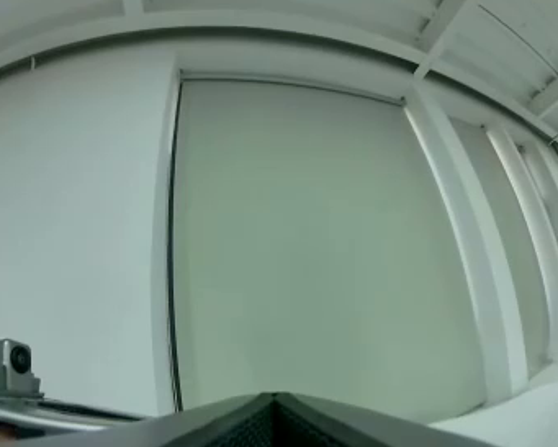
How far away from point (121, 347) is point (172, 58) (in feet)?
5.008

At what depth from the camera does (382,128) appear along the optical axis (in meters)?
1.625

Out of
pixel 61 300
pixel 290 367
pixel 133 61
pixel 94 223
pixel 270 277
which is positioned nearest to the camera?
pixel 61 300

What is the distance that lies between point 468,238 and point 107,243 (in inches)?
72.04

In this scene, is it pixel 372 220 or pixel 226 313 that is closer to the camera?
pixel 226 313

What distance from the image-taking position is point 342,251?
1.155m

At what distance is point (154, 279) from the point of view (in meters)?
0.793

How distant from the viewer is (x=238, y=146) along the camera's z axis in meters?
1.309

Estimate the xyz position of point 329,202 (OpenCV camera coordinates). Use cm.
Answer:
(26.0, -11.2, 126.2)

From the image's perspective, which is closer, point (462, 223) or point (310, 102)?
point (462, 223)

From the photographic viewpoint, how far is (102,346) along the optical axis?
0.618 meters

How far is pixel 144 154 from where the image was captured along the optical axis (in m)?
0.959

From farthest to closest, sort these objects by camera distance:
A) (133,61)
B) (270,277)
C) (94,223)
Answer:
(133,61), (270,277), (94,223)

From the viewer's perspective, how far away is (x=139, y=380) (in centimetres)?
60.0

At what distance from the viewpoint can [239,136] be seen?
1.342 metres

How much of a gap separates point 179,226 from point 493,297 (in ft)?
5.518

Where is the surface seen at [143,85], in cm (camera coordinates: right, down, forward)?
(-69.7, -74.5, 114.6)

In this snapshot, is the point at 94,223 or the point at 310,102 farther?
the point at 310,102

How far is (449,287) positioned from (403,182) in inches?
26.57

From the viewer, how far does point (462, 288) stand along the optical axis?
47.67 inches

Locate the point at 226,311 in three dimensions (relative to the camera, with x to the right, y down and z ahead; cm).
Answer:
(-21.5, 35.7, 94.3)

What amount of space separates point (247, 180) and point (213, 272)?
0.489m

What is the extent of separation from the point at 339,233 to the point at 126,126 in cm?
112.1
